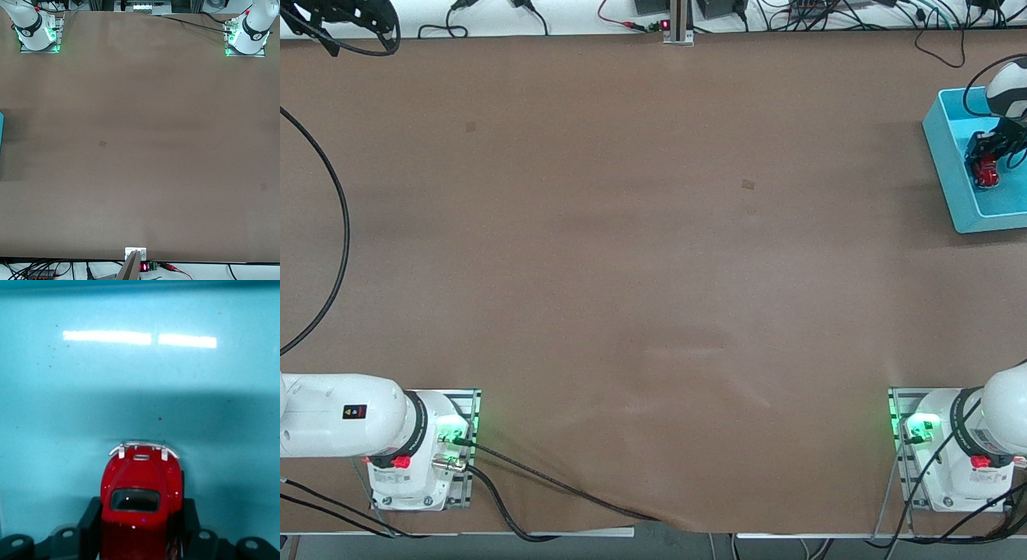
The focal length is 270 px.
### Next: pixel (x=13, y=420) or the red beetle toy near (x=141, y=506), which is closer to the camera?
Going with the red beetle toy near (x=141, y=506).

### Next: pixel (x=150, y=514) or pixel (x=14, y=438), which is closer to the camera?
Going with pixel (x=150, y=514).

### Next: pixel (x=133, y=457) or pixel (x=36, y=485), which is closer to the camera?
Going with pixel (x=133, y=457).

### Give me the range from the camera to the blue box near (x=167, y=389).
It's roughly 15.1 centimetres from the lens.

### Find the distance between pixel (x=150, y=514) and pixel (x=271, y=508).
~8.3 centimetres

### Depth estimate for pixel (x=8, y=479), please.
Looks like 17.3 centimetres.

### Measure the straight-line distance from the red beetle toy near (x=141, y=506) to the blue box near (x=167, y=389).
roughly 6.5 centimetres

